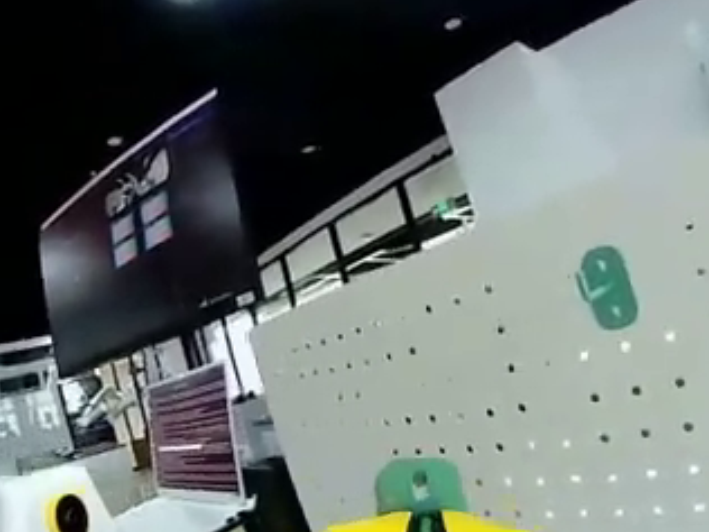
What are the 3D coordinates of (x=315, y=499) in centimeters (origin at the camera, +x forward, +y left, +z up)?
(47.0, 4.8, -25.0)

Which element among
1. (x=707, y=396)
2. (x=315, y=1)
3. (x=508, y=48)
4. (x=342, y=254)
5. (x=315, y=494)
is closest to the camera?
(x=707, y=396)

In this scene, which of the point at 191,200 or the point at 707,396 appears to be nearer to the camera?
the point at 707,396

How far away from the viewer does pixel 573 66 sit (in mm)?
2499

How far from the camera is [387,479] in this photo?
0.414ft

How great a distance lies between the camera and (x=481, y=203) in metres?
2.912

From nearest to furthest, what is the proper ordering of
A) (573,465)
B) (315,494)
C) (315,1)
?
(573,465) → (315,494) → (315,1)

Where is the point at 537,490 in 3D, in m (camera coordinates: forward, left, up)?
(0.267, -0.115, -0.146)

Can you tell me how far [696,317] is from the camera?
0.623ft

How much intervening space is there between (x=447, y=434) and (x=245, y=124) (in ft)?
10.546

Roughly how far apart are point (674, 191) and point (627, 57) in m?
2.725

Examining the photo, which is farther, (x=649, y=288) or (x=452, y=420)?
(x=452, y=420)

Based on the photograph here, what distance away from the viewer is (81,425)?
157.81 inches

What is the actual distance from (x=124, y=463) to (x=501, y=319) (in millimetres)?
4624

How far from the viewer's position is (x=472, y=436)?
11.99 inches

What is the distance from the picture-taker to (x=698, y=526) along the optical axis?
0.185 meters

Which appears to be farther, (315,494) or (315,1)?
(315,1)

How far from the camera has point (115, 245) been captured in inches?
31.40

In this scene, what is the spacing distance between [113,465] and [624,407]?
4.646 metres

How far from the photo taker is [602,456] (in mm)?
232

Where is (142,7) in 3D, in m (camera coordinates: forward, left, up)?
(1.944, 1.089, 1.275)

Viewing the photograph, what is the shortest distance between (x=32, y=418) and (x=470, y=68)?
5.576 m

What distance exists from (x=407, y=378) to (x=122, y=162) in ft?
2.360
